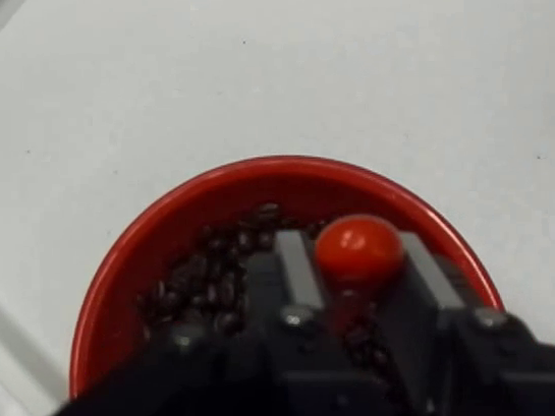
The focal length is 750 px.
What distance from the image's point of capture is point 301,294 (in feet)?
0.460

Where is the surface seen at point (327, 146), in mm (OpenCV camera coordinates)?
(22, -28, 346)

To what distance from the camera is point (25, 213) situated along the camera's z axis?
370mm

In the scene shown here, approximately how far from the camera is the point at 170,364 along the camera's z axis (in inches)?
4.42

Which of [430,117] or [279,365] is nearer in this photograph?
[279,365]

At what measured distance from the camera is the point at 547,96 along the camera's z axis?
0.332m

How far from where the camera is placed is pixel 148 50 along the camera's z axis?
37.9 centimetres

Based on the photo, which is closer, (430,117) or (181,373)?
(181,373)

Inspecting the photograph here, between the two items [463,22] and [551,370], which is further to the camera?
[463,22]

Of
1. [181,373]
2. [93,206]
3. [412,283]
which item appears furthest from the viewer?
[93,206]

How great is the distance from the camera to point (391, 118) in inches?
13.51

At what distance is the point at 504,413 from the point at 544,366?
0.016 m

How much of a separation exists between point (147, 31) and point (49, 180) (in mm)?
93

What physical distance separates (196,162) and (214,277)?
0.299 ft

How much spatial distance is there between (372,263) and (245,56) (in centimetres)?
22.7

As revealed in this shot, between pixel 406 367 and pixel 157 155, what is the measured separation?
230 mm

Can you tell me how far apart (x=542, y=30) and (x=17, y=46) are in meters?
0.264

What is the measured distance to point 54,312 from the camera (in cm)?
35.3

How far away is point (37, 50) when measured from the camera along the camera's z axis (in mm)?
394

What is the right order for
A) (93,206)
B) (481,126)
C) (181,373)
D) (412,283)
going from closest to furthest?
1. (181,373)
2. (412,283)
3. (481,126)
4. (93,206)

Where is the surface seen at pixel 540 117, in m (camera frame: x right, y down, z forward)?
(0.111, -0.039, 0.330)

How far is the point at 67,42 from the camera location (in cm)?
39.1

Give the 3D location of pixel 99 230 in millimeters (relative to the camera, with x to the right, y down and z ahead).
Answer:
(-87, 11, 358)
